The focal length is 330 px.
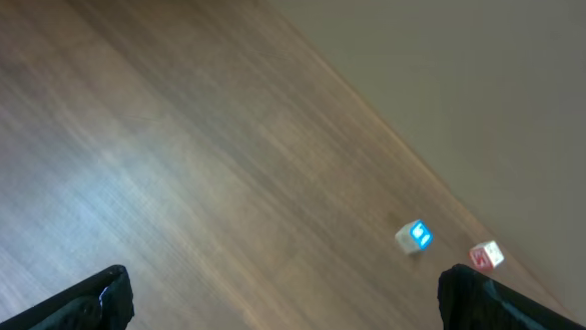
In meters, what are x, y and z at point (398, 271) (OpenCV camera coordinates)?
(0.142, 0.143, 0.437)

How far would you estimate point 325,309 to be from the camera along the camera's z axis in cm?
37.4

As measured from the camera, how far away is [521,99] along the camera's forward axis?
0.410m

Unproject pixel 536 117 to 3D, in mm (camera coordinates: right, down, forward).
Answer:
(310, -60, 411)

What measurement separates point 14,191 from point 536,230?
0.673 meters

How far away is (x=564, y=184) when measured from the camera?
17.10 inches

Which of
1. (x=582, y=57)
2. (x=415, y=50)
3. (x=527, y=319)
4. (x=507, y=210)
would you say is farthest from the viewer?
(x=507, y=210)

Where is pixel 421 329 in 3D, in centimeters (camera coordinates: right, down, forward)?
(16.4, 21.0, 41.2)

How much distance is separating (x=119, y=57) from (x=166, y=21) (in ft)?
0.320

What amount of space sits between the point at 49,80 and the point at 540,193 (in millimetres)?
650

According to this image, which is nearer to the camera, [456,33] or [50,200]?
[50,200]

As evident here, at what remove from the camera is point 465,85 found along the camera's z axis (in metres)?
0.444

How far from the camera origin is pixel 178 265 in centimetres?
33.3

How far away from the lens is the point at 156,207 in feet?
1.147

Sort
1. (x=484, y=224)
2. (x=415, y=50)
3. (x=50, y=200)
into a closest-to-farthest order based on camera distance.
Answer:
(x=50, y=200)
(x=415, y=50)
(x=484, y=224)

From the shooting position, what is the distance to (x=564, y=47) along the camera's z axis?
0.356 m

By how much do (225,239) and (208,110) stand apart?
0.171 m

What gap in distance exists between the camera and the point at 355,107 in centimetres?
54.5

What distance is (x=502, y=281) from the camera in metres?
0.505

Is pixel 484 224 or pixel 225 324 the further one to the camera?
pixel 484 224

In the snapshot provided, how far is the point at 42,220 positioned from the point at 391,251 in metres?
0.404

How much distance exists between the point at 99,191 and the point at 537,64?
0.511 metres
